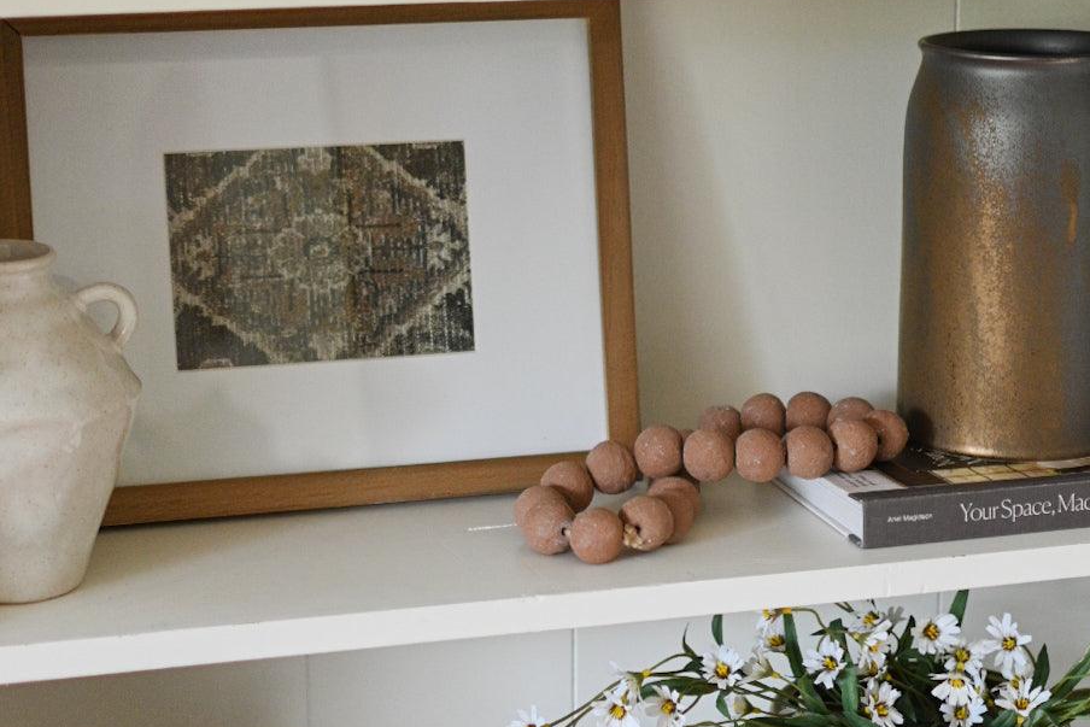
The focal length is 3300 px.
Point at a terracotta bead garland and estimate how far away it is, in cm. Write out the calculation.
Pixel: (692, 468)
Endpoints: (521, 526), (901, 417)
Size in the image = √((901 − 521)² + (526 − 417)²) = 395 px
True size ≈ 24.6 cm
Depth = focal length × true size / size in the image = 3300 × 24.6 / 395 = 205.5 cm
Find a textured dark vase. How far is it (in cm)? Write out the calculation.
Pixel: (1020, 244)
Endpoints: (1012, 458), (1027, 30)
Size in the image = √((1027 − 1012)² + (458 − 30)²) = 428 px
True size ≈ 26.4 cm
Depth = focal length × true size / size in the image = 3300 × 26.4 / 428 = 203.6 cm
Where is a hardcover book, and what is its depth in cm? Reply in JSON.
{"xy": [1024, 491], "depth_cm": 202.0}
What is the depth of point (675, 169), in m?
2.159
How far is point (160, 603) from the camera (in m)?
1.908
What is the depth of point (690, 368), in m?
2.192
